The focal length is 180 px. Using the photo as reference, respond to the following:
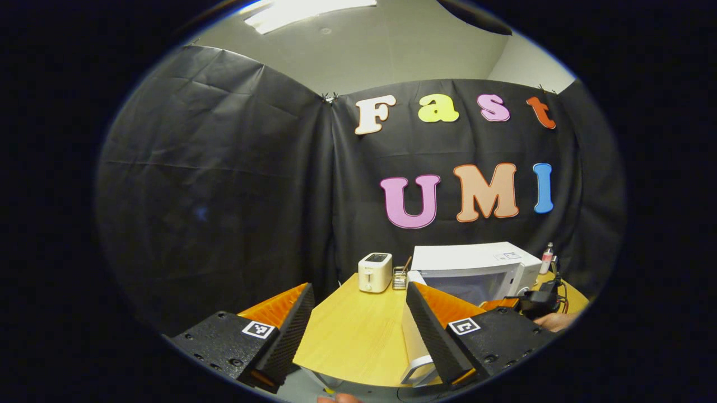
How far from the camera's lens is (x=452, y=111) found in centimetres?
76.6

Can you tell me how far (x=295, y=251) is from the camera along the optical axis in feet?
2.279

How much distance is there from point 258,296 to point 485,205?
1.050 metres

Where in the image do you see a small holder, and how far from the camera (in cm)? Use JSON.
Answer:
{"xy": [400, 278], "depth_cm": 67.7}

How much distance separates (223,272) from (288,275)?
11.29 inches

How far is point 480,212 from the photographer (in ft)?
2.310

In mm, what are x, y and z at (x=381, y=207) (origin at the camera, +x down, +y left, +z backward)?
(16, -119, -909)

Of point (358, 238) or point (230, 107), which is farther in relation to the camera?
point (358, 238)

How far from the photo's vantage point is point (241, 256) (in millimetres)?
476

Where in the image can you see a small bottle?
[546, 260]

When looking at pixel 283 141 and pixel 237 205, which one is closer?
pixel 237 205

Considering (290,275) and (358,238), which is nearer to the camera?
(290,275)

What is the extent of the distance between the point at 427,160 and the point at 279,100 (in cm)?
79.0

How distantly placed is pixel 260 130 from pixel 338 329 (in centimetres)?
83.1

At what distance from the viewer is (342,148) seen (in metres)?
1.010

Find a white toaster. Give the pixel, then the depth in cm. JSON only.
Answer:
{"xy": [375, 271], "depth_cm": 63.2}

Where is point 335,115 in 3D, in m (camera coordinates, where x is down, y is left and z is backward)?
(-0.684, 0.151, -1.054)

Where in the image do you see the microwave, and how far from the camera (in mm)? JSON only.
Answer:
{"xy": [475, 260], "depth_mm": 413}

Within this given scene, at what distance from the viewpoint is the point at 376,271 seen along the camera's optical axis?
63.2 centimetres

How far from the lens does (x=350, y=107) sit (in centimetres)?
101.6

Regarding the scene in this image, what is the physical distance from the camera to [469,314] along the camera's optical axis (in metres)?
0.074
